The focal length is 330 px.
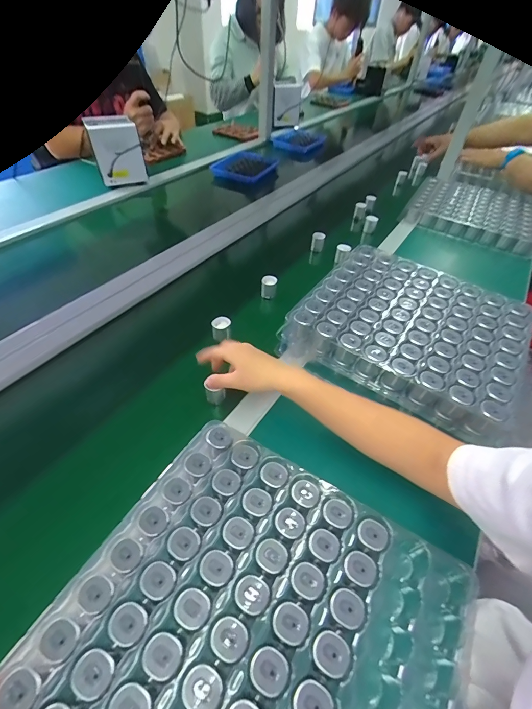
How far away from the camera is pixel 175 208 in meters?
1.415

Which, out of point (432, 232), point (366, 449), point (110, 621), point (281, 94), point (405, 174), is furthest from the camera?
point (281, 94)

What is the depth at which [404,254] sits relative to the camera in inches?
42.63

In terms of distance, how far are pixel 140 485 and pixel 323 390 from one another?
519mm

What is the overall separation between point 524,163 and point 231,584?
1.364 metres

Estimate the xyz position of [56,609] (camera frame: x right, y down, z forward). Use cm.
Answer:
(-17.9, 22.0, 28.3)

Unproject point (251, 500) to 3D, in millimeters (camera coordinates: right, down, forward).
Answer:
(-14, 159, 353)

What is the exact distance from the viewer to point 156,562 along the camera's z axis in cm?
30.8

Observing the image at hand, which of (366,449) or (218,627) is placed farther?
(366,449)

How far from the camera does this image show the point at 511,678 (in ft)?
1.066

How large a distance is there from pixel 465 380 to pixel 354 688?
357mm

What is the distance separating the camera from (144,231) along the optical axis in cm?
122.6

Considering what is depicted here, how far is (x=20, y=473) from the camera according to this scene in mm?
669

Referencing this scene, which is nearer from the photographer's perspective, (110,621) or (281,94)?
(110,621)

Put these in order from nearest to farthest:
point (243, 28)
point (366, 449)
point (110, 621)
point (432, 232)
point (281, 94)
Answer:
point (110, 621), point (366, 449), point (432, 232), point (281, 94), point (243, 28)

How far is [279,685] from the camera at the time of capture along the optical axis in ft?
0.835

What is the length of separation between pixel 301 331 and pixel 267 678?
38.9cm

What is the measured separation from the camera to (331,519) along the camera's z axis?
0.343 meters

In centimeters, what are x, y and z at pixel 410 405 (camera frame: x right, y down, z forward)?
(20.2, 7.1, 44.9)

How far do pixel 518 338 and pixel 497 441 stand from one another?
199mm

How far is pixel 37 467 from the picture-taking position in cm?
68.0

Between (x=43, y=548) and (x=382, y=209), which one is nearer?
(x=43, y=548)

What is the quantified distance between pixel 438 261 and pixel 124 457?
3.403 feet
